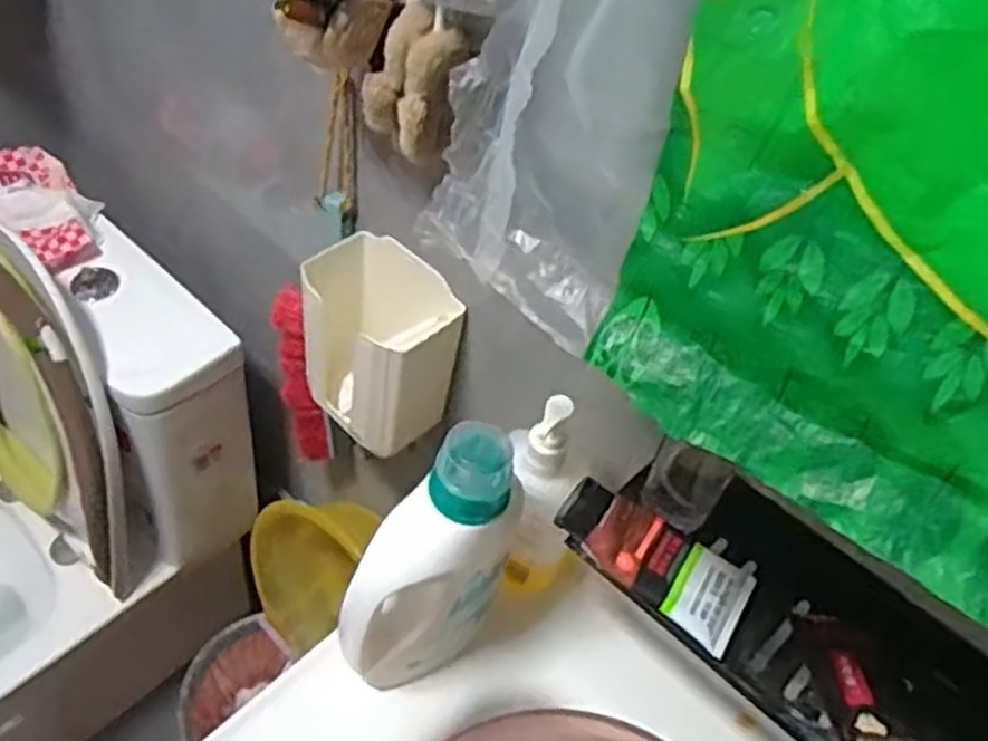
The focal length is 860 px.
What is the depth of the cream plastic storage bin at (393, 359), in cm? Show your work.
Opposite edges: (382, 236), (382, 459)
Physical size ~ 20.7 cm
Apparent size = 459 - 236 = 223 px
Distance = focal length * physical size / apparent size = 860 * 20.7 / 223 = 79.8 cm
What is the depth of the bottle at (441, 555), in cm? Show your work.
Opposite edges: (503, 431), (374, 689)
Physical size ~ 20.1 cm
Apparent size = sqrt((503 - 374)**2 + (689 - 431)**2) = 288 px
Distance = focal length * physical size / apparent size = 860 * 20.1 / 288 = 60.0 cm
